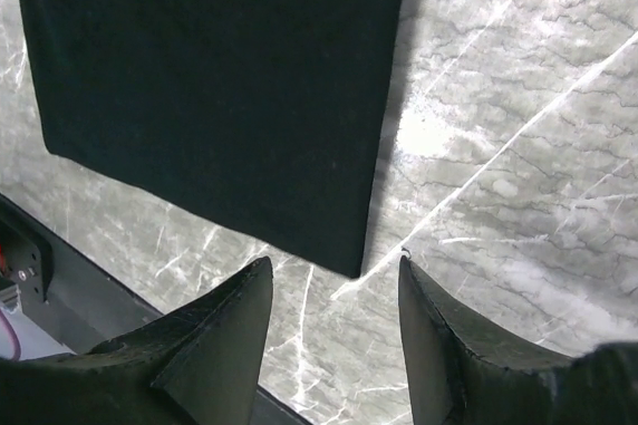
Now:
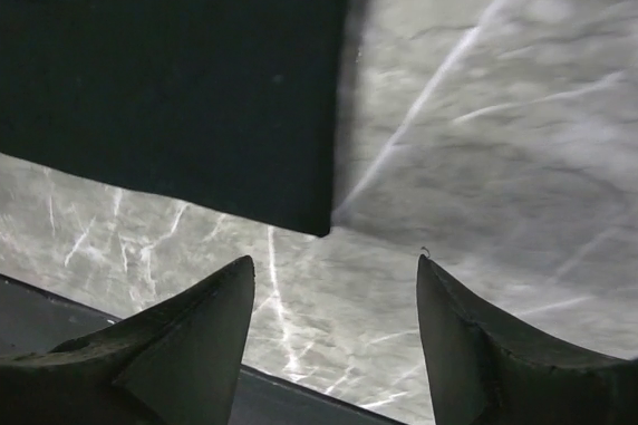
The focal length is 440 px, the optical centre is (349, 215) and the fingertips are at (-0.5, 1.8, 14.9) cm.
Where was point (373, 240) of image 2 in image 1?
[376, 310]
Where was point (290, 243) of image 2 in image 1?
[319, 299]
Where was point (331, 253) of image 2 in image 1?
[346, 313]
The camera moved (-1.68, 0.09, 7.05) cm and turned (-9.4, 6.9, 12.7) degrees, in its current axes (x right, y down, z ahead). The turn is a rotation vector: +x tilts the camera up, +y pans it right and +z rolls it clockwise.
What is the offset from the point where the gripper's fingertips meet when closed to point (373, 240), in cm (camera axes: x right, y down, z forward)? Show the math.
Match in image 1: (376, 310)
Lens distortion: small
With the camera's turn undone = (376, 310) rotated by (9.4, -6.9, -12.7) degrees = (335, 235)
Disparity in x = 335 − 373 = -38 px
Pixels from centre = 335 − 349 = -14 px
Depth = (focal length × move right − pixels from centre × move ahead) ÷ disparity = (440 × (-1.68) − (-14) × 7.05) ÷ (-38) = (-739.2 − (-98.7)) ÷ (-38) = -640.5 ÷ (-38) = 16.9 cm
Right of the camera = (x − centre x) × depth ÷ focal length = (373 − 349) × 16.9 ÷ 440 = 0.9 cm
Down from the camera = (y − centre y) × depth ÷ focal length = (240 − 215) × 16.9 ÷ 440 = 1.0 cm
Offset = (right, down, depth) − fingertips = (0.9, 1.0, 16.9) − (-0.5, 1.8, 14.9) = (1.4, -0.8, 2.0) cm
Between the fingers? no
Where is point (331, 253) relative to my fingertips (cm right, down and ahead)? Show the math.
Match in image 1: (346, 313)
Lens distortion: small
With the camera's turn undone = (346, 313) rotated by (9.4, -6.9, -12.7) degrees = (307, 244)
Disparity in x = 307 − 331 = -24 px
Pixels from centre = 307 − 349 = -42 px
Depth = (focal length × move right − pixels from centre × move ahead) ÷ disparity = (440 × (-1.68) − (-42) × 7.05) ÷ (-24) = (-739.2 − (-296.1)) ÷ (-24) = -443.1 ÷ (-24) = 18.5 cm
Right of the camera = (x − centre x) × depth ÷ focal length = (331 − 349) × 18.5 ÷ 440 = -0.8 cm
Down from the camera = (y − centre y) × depth ÷ focal length = (253 − 215) × 18.5 ÷ 440 = 1.6 cm
Offset = (right, down, depth) − fingertips = (-0.8, 1.6, 18.5) − (-0.5, 1.8, 14.9) = (-0.3, -0.2, 3.6) cm
Between the fingers? no
